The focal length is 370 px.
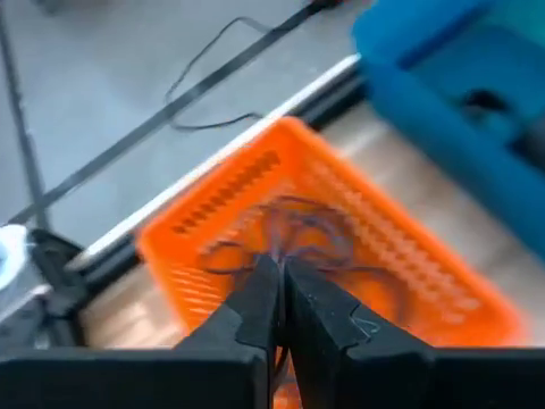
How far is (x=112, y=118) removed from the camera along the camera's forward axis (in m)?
1.642

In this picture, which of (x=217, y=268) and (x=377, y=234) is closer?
(x=377, y=234)

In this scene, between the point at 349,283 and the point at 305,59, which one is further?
the point at 305,59

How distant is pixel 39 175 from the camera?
5.339 feet

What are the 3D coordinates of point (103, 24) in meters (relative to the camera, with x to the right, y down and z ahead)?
(-0.952, -1.014, 2.006)

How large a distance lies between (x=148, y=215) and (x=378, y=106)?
0.575 feet

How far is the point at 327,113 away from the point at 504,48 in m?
0.123

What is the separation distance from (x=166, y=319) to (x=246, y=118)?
1.241 metres

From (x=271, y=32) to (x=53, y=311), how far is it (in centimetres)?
157.1

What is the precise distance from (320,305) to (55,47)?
8.353 feet

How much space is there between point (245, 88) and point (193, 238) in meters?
1.351

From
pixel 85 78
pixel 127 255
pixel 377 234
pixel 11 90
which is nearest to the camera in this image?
pixel 377 234

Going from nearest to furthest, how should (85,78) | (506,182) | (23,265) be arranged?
(506,182) < (23,265) < (85,78)

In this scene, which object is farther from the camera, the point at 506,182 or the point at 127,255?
the point at 127,255

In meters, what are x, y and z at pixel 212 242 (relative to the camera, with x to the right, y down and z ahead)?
(-0.038, 0.024, 0.233)

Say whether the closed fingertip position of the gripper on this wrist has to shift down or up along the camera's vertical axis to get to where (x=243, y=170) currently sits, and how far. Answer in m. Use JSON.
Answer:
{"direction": "up", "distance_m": 0.040}

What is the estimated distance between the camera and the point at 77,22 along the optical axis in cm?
210.4

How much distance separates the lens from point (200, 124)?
57.82 inches

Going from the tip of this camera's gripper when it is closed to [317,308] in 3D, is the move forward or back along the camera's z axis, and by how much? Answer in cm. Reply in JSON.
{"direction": "back", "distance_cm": 3.7}

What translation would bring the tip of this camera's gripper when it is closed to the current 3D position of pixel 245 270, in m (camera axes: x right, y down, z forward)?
(-0.019, 0.021, 0.115)

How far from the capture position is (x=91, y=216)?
1428 millimetres

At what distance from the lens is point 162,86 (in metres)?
1.633

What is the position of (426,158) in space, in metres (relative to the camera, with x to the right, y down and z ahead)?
(0.096, -0.029, 0.237)

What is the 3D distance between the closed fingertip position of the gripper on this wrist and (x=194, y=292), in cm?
10.6

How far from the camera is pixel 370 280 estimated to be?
21.0 centimetres

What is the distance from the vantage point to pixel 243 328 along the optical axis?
2.52 inches

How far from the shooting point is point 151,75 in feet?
5.545
